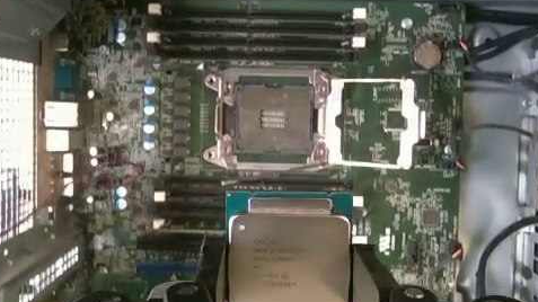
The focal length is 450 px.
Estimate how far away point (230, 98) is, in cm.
33.5
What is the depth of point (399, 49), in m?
0.335
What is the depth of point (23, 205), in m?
0.287
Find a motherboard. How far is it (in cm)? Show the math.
Position in the image: (214, 96)
Edge pixels: (88, 146), (456, 148)
Size in pixels = √((456 − 88)² + (148 − 146)²) = 368 px
True size ≈ 27.6 cm
Distance = focal length × true size / size in pixels = 450 × 27.6 / 368 = 33.8 cm
